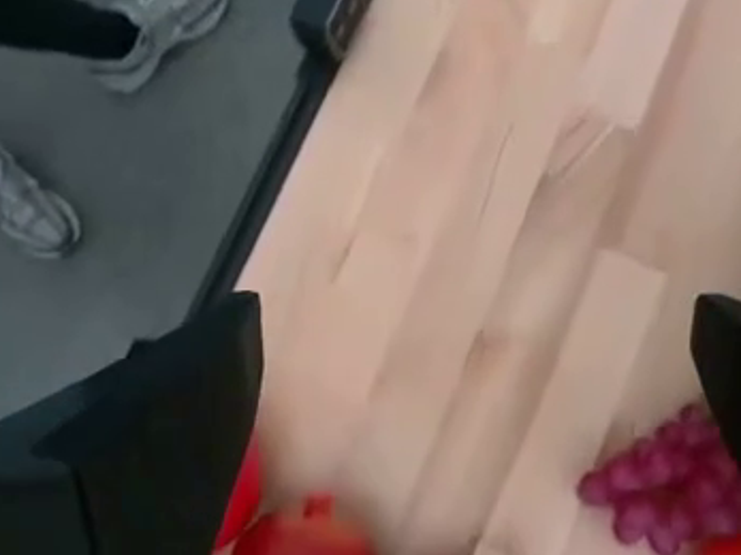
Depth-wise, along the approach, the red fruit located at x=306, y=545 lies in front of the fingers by 16.1 cm.
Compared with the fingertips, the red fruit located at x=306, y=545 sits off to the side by 6.8 cm left.
